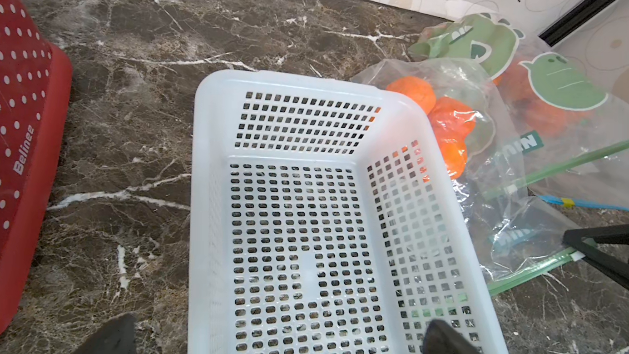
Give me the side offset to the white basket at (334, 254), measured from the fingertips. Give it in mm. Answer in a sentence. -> The lateral shift required before the jaws line up with the white basket at (334, 254) is 70 mm right.
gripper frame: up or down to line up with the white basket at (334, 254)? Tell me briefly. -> Move the gripper down.
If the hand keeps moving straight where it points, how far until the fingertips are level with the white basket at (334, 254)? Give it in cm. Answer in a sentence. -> Depth-wise, along the approach, the white basket at (334, 254) lies in front of the fingers by 21.3 cm.
